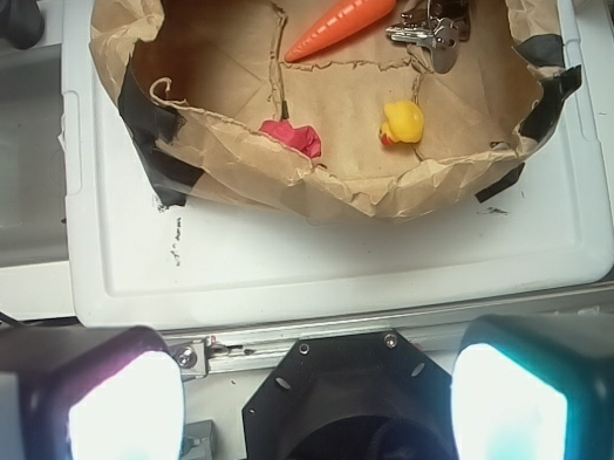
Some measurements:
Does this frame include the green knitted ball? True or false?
false
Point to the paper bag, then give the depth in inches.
(298, 180), 7 inches
